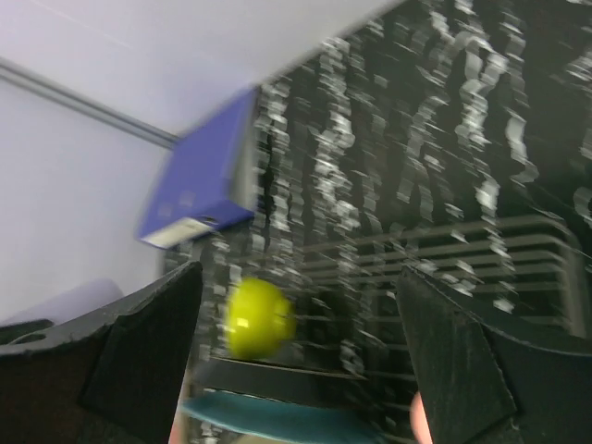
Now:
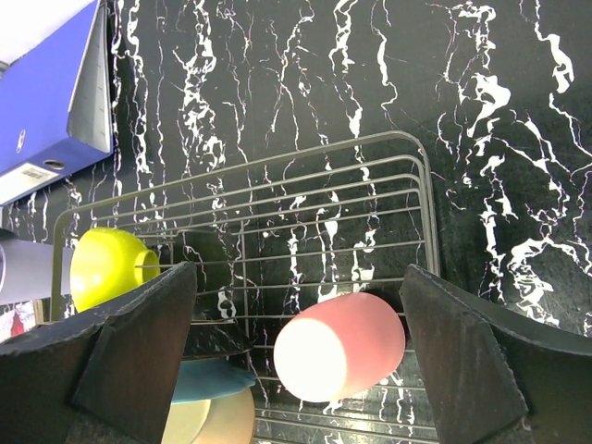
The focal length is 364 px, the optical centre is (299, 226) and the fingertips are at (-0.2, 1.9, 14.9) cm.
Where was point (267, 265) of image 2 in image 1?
[396, 325]
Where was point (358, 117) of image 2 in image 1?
[495, 194]
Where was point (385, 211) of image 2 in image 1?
[524, 288]
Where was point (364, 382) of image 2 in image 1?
out of view
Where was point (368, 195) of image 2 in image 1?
[506, 271]
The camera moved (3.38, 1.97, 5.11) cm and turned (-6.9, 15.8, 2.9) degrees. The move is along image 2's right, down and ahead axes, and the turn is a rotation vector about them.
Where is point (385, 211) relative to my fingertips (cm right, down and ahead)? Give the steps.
Match in image 1: (524, 288)
Lens distortion: small
Corrected for the turn = (524, 288) rotated by (6.9, -15.8, -2.9) degrees = (403, 231)
Parallax in y = 231 - 211 = 20 px
Pixels from centre = 231 - 226 = 5 px
Depth = (focal length * move down - pixels from centre * move ahead) / parallax = (364 * 1.97 - 5 * 5.11) / 20 = (717.08 - 25.55) / 20 = 691.53 / 20 = 34.6 cm
Right of the camera = (x - centre x) * depth / focal length = (385 - 299) * 34.6 / 364 = 8.2 cm
Down from the camera = (y - centre y) * depth / focal length = (211 - 226) * 34.6 / 364 = -1.4 cm
Offset = (right, down, depth) - fingertips = (8.2, -1.4, 34.6) - (-0.2, 1.9, 14.9) = (8.4, -3.3, 19.7) cm
Between the fingers? no
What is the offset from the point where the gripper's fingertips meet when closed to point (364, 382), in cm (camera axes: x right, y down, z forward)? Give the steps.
Match in image 1: out of view, so can't triangulate
Depth by eye: about 23.9 cm
Right of the camera: about 4.3 cm
Down from the camera: about 10.4 cm
Offset = (right, down, depth) - fingertips = (4.3, 10.4, 23.9) - (-0.2, 1.9, 14.9) = (4.5, 8.5, 9.0) cm
Between the fingers? no
